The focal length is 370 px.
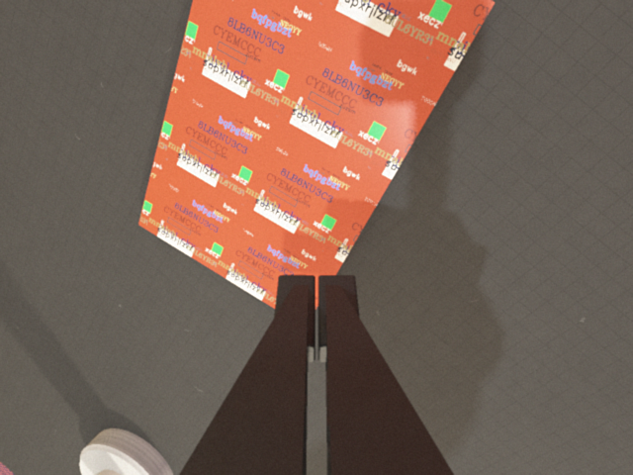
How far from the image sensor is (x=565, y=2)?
0.138m

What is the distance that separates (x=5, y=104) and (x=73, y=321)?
16.4cm

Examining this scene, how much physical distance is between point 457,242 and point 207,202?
135mm

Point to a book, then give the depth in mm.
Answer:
[295,127], 177 mm

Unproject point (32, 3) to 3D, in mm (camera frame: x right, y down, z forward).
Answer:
(-160, -132, 208)

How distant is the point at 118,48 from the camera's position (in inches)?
7.93

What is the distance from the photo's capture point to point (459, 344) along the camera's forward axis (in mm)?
200

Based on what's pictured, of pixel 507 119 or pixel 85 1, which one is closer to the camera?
pixel 507 119

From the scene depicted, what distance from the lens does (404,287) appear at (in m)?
0.199

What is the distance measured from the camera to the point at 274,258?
0.678 feet

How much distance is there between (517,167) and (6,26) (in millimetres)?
293

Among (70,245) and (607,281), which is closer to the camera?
(607,281)

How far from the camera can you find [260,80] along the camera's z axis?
0.174 m

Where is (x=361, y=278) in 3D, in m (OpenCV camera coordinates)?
(0.025, 0.023, 0.205)

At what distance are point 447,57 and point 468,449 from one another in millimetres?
216

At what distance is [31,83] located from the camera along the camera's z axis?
0.228 metres

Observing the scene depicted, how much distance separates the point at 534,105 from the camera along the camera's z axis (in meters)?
0.152

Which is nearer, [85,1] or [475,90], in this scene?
[475,90]
